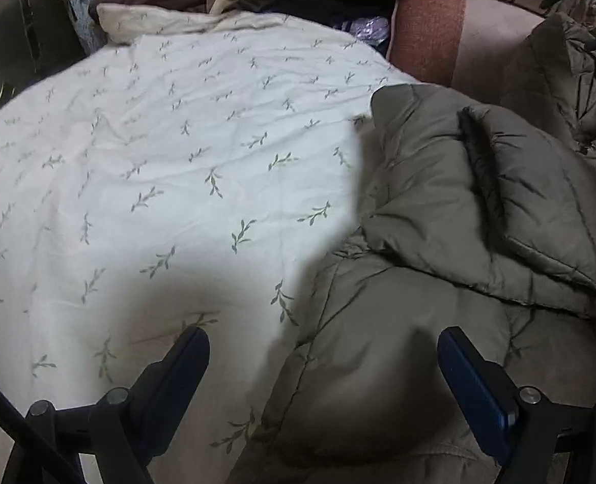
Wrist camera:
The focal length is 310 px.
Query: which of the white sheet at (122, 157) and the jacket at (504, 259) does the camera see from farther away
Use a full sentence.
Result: Of the two, the white sheet at (122, 157) and the jacket at (504, 259), the farther is the white sheet.
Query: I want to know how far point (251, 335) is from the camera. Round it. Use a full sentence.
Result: The estimated depth of point (251, 335) from the camera is 16 cm.
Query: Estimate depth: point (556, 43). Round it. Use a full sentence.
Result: The z-distance from the camera to point (556, 43) is 22 cm.
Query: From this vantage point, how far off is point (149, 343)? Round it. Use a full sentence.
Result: The image puts point (149, 343) at a depth of 15 cm.
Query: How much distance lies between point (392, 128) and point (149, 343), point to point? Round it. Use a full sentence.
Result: Measured point to point, point (392, 128) and point (149, 343) are 21 cm apart.
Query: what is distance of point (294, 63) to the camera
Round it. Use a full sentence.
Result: The camera is separated from point (294, 63) by 36 cm.
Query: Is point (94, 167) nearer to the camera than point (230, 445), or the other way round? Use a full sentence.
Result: Looking at point (230, 445) and point (94, 167), what sits nearer the lens is point (230, 445).
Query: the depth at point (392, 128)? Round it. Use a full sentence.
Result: Point (392, 128) sits 21 cm from the camera.
